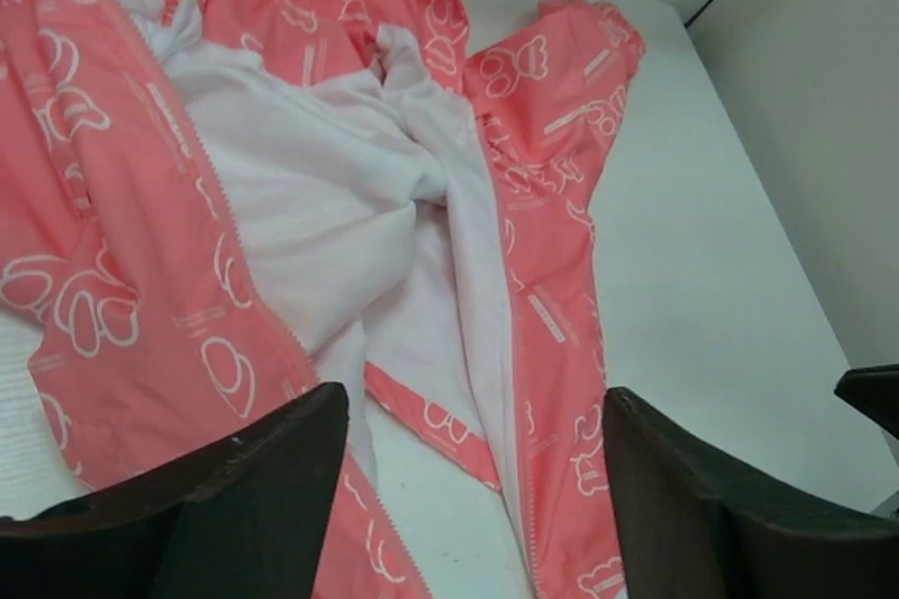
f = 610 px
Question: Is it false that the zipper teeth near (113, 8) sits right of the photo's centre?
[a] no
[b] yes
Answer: b

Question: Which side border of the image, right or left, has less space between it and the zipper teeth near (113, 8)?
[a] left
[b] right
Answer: a

